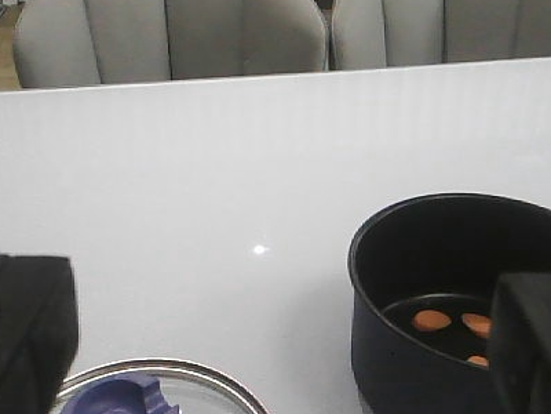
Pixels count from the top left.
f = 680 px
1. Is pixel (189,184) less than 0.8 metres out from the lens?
Yes
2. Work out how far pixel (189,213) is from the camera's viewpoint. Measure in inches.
24.3 inches
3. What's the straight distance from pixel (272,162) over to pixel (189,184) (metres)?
0.092 metres
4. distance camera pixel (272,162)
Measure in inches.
27.5 inches
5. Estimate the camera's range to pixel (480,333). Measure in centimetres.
47.6 centimetres
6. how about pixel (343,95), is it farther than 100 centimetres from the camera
No
